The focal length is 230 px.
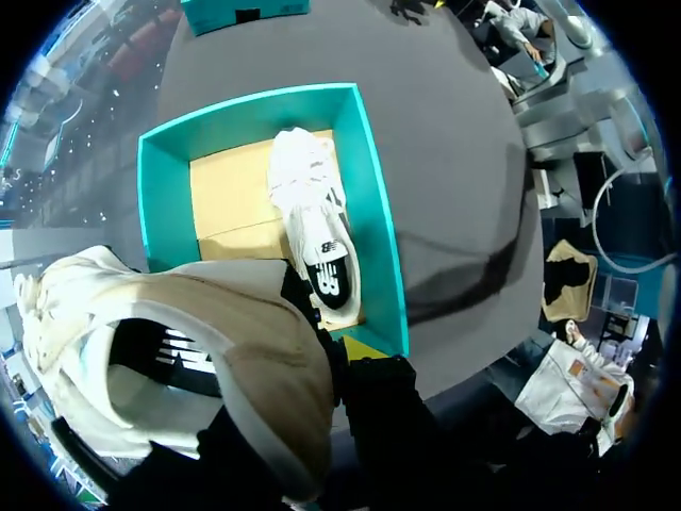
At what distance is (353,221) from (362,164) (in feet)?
0.34

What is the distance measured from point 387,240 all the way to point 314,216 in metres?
0.09

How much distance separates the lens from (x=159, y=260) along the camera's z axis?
22.2 cm

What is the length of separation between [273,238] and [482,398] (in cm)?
249.6

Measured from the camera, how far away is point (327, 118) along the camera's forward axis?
31.6cm

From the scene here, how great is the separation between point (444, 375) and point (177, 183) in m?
0.69

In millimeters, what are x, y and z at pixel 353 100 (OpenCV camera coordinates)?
(26, -196, 238)

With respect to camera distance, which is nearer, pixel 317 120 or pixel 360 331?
pixel 317 120

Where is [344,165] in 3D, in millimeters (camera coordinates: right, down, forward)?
(17, -141, 336)

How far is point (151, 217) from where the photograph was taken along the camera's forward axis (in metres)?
0.21

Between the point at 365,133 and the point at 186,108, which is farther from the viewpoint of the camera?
the point at 186,108

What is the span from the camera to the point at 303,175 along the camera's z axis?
0.28 meters

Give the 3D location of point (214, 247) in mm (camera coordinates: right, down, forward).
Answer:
(-201, -12, 344)

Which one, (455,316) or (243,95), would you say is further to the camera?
(455,316)

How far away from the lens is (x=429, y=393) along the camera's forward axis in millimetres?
456

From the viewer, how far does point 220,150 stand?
1.076 feet

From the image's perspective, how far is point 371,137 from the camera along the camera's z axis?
237 mm

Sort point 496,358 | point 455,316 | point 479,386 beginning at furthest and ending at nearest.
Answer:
point 479,386 → point 496,358 → point 455,316

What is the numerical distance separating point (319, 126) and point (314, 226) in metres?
0.20

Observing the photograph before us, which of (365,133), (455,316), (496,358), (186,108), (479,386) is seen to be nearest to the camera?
(365,133)

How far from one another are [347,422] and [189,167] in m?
0.63

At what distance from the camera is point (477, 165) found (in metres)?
0.42

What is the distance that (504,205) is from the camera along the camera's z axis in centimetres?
44.3
